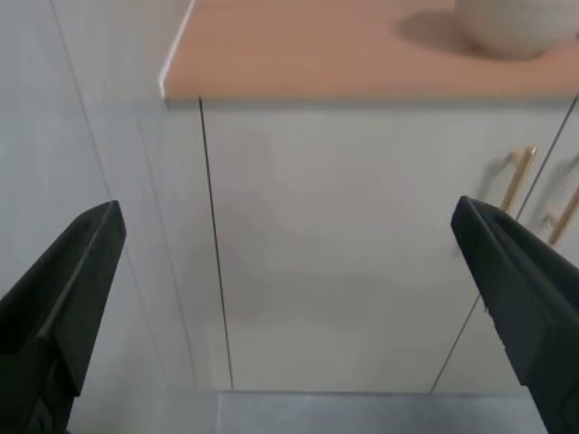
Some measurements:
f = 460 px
(1) Pixel (x=177, y=380) — depth?
Solution: 52.7 cm
(2) Please give distance of pixel (x=196, y=366) from pixel (x=177, y=380).
Solution: 13.0 cm
(3) Pixel (x=196, y=366) — depth?
Solution: 65.5 cm
(4) Tell me how far it is between pixel (x=290, y=124) and pixel (x=274, y=113).
Solution: 2.1 cm
(5) Tell me how far into the scene pixel (x=462, y=118) sits, measured from the camera.
Solution: 49.1 cm
(6) Of pixel (x=277, y=132) and pixel (x=524, y=431), which has the smaller depth?
Solution: pixel (x=277, y=132)
(7) Need depth of pixel (x=274, y=113) from the camera.
Solution: 46.8 cm
(8) What is the distance between the camera and pixel (x=290, y=124)?
Solution: 47.9 cm
